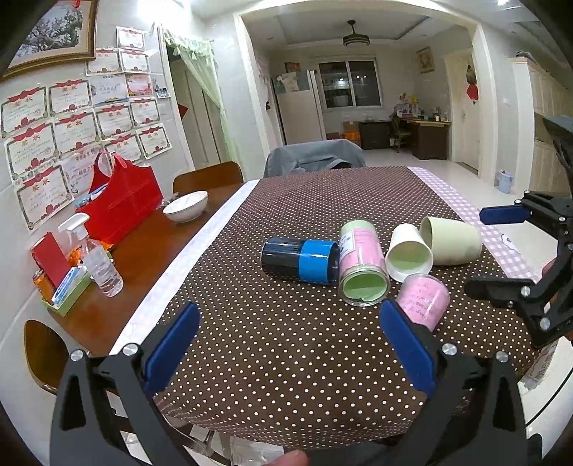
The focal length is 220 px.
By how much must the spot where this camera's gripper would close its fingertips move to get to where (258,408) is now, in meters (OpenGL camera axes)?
(-0.032, -0.141, -0.050)

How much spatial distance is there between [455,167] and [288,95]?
311.1cm

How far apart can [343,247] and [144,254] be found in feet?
1.757

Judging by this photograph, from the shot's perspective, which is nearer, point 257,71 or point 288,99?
point 257,71

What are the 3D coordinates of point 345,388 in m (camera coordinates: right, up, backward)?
(0.059, -0.153, -0.186)

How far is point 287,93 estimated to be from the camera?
317.4cm

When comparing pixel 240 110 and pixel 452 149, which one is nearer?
pixel 240 110

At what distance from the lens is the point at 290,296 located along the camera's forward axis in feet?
1.050

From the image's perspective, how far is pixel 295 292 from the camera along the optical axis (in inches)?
12.74

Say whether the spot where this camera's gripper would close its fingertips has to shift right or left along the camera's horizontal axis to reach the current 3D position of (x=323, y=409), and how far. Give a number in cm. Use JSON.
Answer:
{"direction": "right", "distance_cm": 3.5}

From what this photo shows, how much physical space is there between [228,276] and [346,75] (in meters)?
5.231

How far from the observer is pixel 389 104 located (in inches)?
155.47

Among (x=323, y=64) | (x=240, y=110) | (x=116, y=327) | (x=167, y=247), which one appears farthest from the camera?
(x=323, y=64)

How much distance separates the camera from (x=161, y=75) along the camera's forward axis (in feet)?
3.414

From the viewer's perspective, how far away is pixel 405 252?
286mm

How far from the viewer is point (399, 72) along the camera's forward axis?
342.6 cm

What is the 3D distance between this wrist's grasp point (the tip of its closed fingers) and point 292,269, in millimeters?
181

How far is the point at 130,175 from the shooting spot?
2.370ft

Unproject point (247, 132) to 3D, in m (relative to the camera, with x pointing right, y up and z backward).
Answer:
(-0.449, 1.186, -2.205)

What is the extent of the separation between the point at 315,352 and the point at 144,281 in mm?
409

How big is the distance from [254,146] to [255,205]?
6.323 feet

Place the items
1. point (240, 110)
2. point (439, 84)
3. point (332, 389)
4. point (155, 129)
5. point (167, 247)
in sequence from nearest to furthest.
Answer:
point (332, 389)
point (167, 247)
point (155, 129)
point (240, 110)
point (439, 84)

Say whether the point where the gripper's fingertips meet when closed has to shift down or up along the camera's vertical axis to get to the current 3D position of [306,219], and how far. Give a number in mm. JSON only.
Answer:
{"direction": "up", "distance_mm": 84}

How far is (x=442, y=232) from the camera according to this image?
26.7cm

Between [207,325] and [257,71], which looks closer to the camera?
[207,325]

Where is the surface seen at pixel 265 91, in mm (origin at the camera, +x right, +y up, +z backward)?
(-310, 1991, -2454)

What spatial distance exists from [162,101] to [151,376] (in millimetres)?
1671
